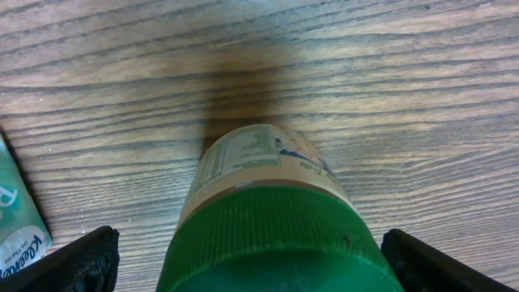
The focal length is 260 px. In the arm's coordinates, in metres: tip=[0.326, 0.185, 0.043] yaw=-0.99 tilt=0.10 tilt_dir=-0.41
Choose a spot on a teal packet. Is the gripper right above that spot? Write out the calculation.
Teal packet: at (26, 240)
Going straight down, the gripper lands at: (249, 176)
Gap right in the picture ~ -0.111 m
Gap up in the picture ~ -0.023 m
Picture right, in the arm's axes = (cos(yaw), sin(yaw)) = (cos(-0.99), sin(-0.99)) = (0.549, -0.836)
Picture up, in the arm's axes = (-sin(yaw), cos(yaw)) = (0.836, 0.549)
Move = gap right * picture right + gap up * picture up = -0.111 * (0.549, -0.836) + (-0.023) * (0.836, 0.549) = (-0.080, 0.080) m
New position = tip + move = (0.326, 0.185) + (-0.080, 0.080) = (0.246, 0.265) m
Length of the move = sqrt((-0.080)**2 + 0.080**2) = 0.113 m
Lined up (within 0.02 m)? 0.113 >= 0.02, so no
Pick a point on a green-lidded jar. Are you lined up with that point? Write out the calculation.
Green-lidded jar: at (272, 235)
Going straight down, the gripper lands at: (249, 176)
Gap right in the picture ~ 0.001 m
Gap up in the picture ~ 0.028 m, ignoring height (the point only appears below the landing spot because of the viewpoint)
Picture right, in the arm's axes = (cos(yaw), sin(yaw)) = (cos(-0.99), sin(-0.99)) = (0.549, -0.836)
Picture up, in the arm's axes = (-sin(yaw), cos(yaw)) = (0.836, 0.549)
Move = gap right * picture right + gap up * picture up = 0.001 * (0.549, -0.836) + 0.028 * (0.836, 0.549) = (0.024, 0.015) m
New position = tip + move = (0.326, 0.185) + (0.024, 0.015) = (0.350, 0.200) m
Length of the move = sqrt(0.024**2 + 0.015**2) = 0.028 m
Lined up (within 0.02 m)? 0.028 >= 0.02, so no
